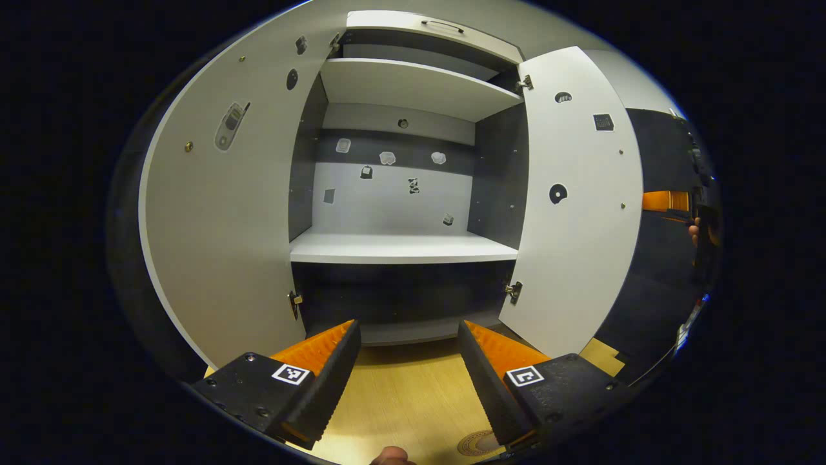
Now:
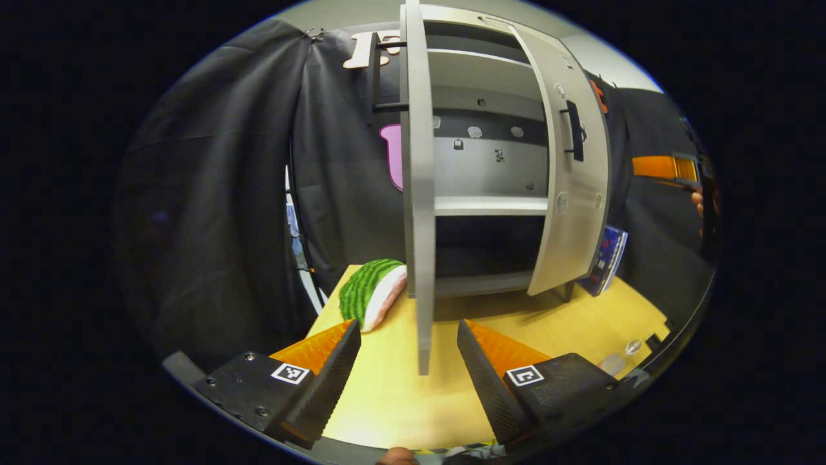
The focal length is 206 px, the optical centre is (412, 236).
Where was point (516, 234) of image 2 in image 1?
[425, 275]
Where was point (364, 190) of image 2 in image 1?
hidden
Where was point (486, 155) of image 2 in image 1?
[398, 186]
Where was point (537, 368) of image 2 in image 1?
on the gripper
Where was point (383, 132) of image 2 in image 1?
hidden
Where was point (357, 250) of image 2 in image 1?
hidden
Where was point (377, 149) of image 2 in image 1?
hidden
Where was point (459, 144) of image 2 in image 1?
[366, 172]
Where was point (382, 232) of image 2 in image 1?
hidden
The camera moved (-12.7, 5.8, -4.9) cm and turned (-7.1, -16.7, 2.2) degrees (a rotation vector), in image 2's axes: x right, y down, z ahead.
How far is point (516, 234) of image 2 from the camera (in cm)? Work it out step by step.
Match in image 1: (425, 275)
Lens distortion: too large to triangulate
Depth ~ 60.5 cm
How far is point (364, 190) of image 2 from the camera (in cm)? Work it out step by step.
Match in image 1: hidden, so can't triangulate
Depth ~ 68.1 cm
